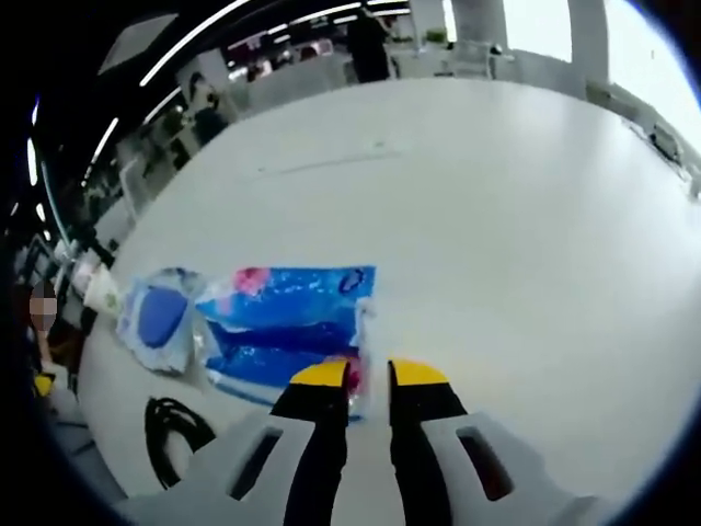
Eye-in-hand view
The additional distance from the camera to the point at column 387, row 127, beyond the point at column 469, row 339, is 21.1 cm.
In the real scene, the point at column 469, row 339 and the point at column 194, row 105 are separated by 380.7 cm, point to point.
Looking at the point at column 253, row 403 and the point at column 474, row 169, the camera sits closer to the point at column 253, row 403.
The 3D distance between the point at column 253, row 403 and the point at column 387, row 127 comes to 39.9 cm.
